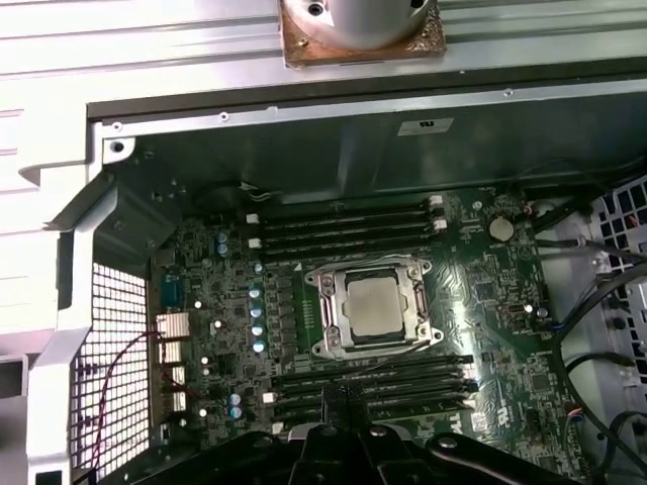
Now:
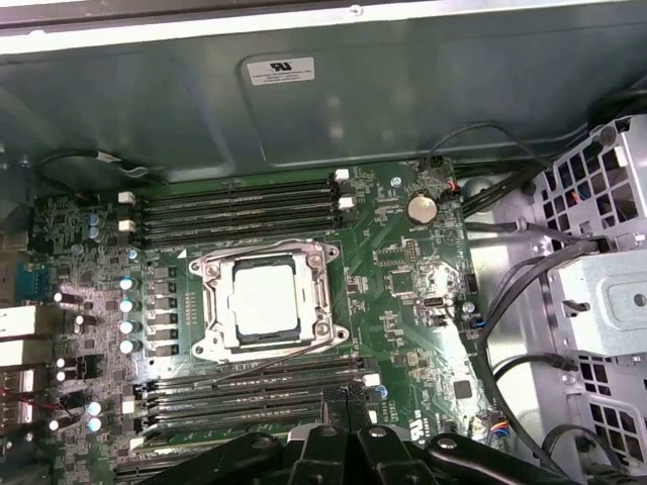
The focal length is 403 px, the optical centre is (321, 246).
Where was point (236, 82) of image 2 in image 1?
[385, 134]
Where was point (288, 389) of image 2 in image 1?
[395, 382]
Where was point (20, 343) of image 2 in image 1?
[178, 343]
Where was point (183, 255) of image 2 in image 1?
[299, 267]
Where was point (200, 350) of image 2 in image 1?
[318, 349]
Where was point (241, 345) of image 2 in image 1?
[355, 345]
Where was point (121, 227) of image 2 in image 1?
[251, 245]
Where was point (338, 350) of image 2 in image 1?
[435, 348]
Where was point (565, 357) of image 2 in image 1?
[622, 355]
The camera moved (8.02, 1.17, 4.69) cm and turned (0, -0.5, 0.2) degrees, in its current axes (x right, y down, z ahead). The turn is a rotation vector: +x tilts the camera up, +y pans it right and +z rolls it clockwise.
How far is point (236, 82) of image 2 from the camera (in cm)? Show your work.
Same point in image 1: (385, 134)
Lens distortion: small
Corrected for the turn = (385, 134) rotated by (0, 0.5, -0.2) degrees = (388, 134)
Disparity in x = 388 - 236 = 152 px
Pixels from centre = 388 - 321 = 67 px
Depth = (focal length * move right - pixels from centre * move ahead) / disparity = (403 * 8.02 - 67 * 4.69) / 152 = (3232.06 - 314.23) / 152 = 2917.83 / 152 = 19.2 cm
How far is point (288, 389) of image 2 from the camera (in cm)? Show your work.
Same point in image 1: (395, 382)
Lens distortion: small
Corrected for the turn = (395, 382) rotated by (0, 0.5, -0.2) degrees = (399, 382)
Disparity in x = 399 - 288 = 111 px
Pixels from centre = 399 - 321 = 78 px
Depth = (focal length * move right - pixels from centre * move ahead) / disparity = (403 * 8.02 - 78 * 4.69) / 111 = (3232.06 - 365.82) / 111 = 2866.24 / 111 = 25.8 cm
